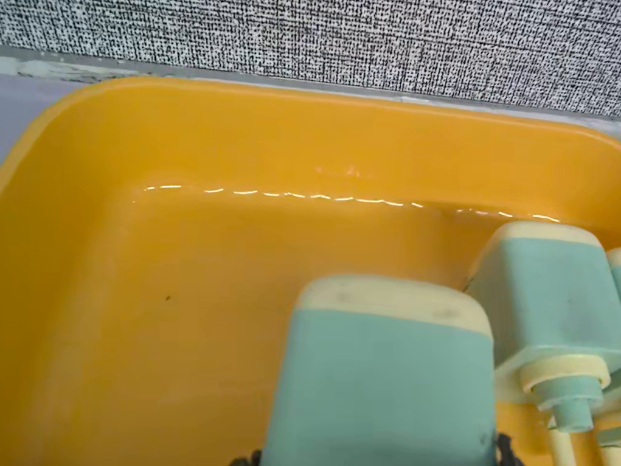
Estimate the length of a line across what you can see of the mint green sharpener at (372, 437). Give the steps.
True size ≈ 4.6 cm
Endpoints: (266, 440), (496, 434)
Size in pixels = √((496 − 266)² + (440 − 434)²) = 230 px
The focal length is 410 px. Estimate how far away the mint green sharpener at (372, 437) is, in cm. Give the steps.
Distance = focal length × true size ÷ size in pixels = 410 × 4.6 ÷ 230 = 8.2 cm
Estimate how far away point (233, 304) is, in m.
0.231
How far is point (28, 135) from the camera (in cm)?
19.3
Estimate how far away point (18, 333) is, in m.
0.184
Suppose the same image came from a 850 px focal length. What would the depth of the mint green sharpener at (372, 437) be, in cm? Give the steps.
Distance = focal length × true size ÷ size in pixels = 850 × 4.6 ÷ 230 = 17.0 cm
